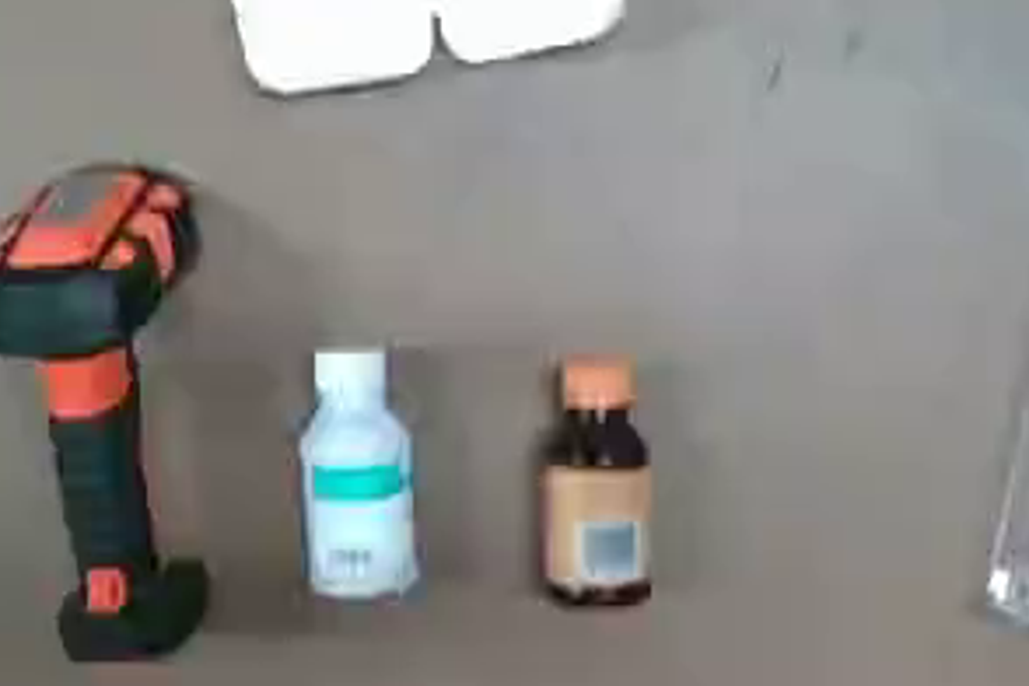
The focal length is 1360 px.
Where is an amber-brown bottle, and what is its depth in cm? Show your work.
Pixel: (596, 456)
Edges: (596, 358), (596, 603)
Size in pixels = 603 - 358 = 245 px
True size ≈ 9.9 cm
Depth = focal length * true size / size in pixels = 1360 * 9.9 / 245 = 55.0 cm
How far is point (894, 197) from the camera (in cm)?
55.9
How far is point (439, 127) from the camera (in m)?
0.558
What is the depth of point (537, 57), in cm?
55.1
